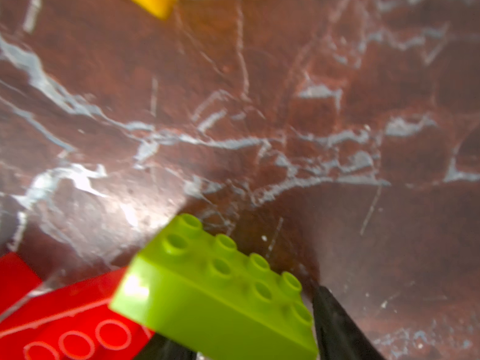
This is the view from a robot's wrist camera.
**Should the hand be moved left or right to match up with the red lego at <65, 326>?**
Left.

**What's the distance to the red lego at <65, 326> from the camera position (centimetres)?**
7.9 centimeters.

